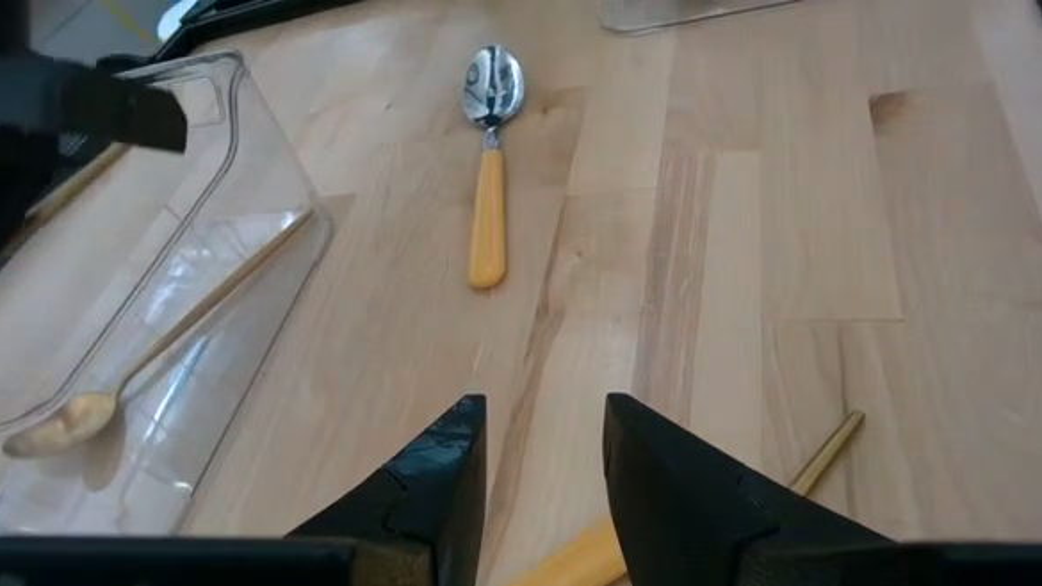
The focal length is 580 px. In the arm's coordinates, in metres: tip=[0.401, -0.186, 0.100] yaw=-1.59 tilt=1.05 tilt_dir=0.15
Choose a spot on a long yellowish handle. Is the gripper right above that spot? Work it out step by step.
Long yellowish handle: at (570, 570)
Spot straight below the gripper: (607, 579)
Offset right in the picture: about -0.012 m
Offset up in the picture: about 0.004 m
Picture right, in the arm's axes = (cos(yaw), sin(yaw)) = (cos(-1.59), sin(-1.59)) = (-0.019, -1.000)
Picture up, in the arm's axes = (-sin(yaw), cos(yaw)) = (1.000, -0.019)
Move = offset right * picture right + offset up * picture up = -0.012 * (-0.019, -1.000) + 0.004 * (1.000, -0.019) = (0.004, 0.012) m
Target = tip + move = (0.401, -0.186) + (0.004, 0.012) = (0.405, -0.174) m
Length of the move = sqrt(0.004^2 + 0.012^2) = 0.013 m
Lined up (within 0.02 m)? 0.013 < 0.02, so yes
